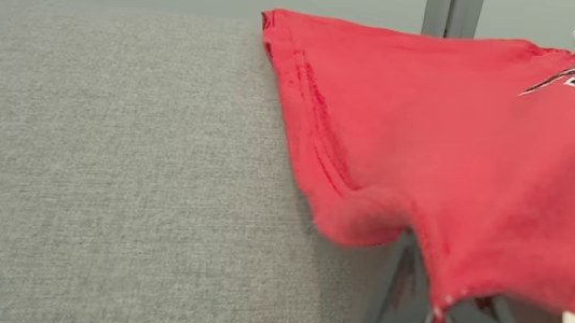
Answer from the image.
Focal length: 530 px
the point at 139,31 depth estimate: 36.9 centimetres
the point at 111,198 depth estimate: 22.9 centimetres
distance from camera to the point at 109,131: 26.7 centimetres
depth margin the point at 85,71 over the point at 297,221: 9.5 centimetres
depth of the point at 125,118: 27.5 centimetres
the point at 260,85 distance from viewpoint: 31.0 centimetres
